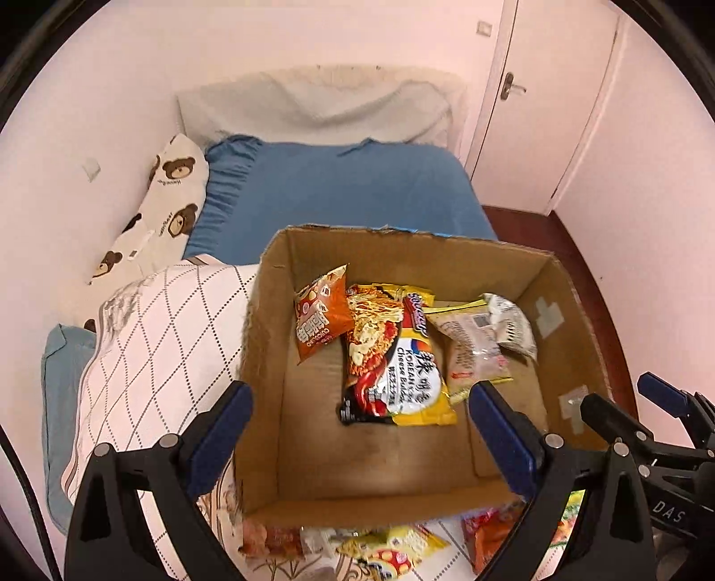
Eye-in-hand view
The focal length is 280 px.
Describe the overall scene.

An open cardboard box with a few food packets in it sits on a bed in a small bedroom, with more packets lying in front of it. The bed has blue and white patterned covers and a bear-print pillow, and there is a closed white door in the far corner. Black gripper fingers with dark blue pads reach in from the bottom of the view.

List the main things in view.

Cardboard box, food packets, bed, pillow, door, gripper fingers

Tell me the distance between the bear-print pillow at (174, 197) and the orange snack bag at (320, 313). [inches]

42.1

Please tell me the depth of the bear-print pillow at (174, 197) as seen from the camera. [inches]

35.2

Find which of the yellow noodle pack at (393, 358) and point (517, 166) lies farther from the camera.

point (517, 166)

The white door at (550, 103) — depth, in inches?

38.3

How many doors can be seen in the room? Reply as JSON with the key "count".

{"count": 1}

